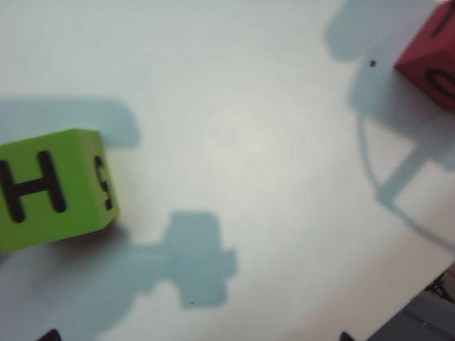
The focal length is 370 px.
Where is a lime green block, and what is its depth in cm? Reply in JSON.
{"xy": [48, 190], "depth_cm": 18.2}
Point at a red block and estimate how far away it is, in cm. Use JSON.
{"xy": [446, 59], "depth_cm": 20.3}
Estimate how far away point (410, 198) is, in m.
0.262
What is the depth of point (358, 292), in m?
0.265
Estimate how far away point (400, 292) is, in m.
0.270
